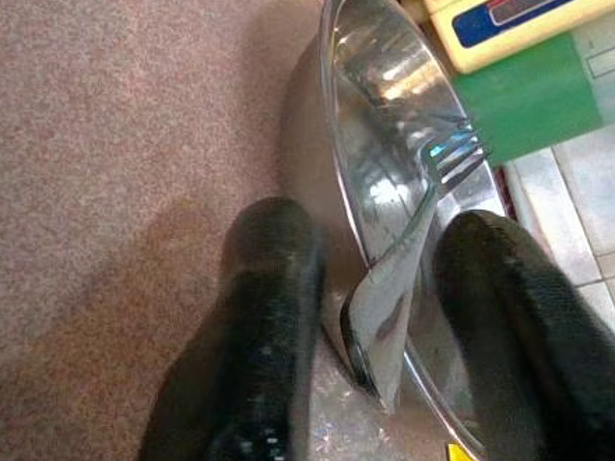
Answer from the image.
The spot at <49, 239> is at a depth of 9.5 cm.
Of the spot at <78, 224> and the spot at <424, 168>, the one farther from the camera is the spot at <424, 168>.
The image puts the spot at <295, 38> at a depth of 19.8 cm.
